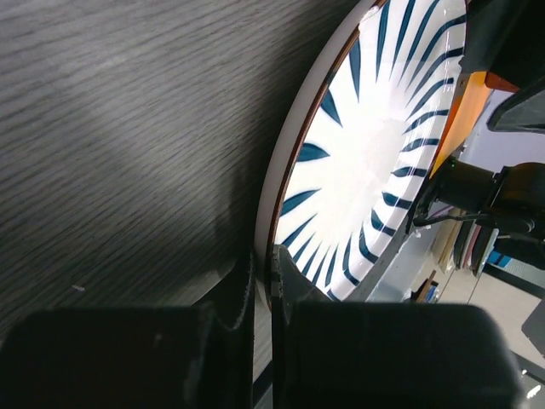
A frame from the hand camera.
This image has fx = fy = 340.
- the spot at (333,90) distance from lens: 135mm.
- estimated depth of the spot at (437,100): 237mm.
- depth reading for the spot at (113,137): 79mm.
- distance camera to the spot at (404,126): 221mm.
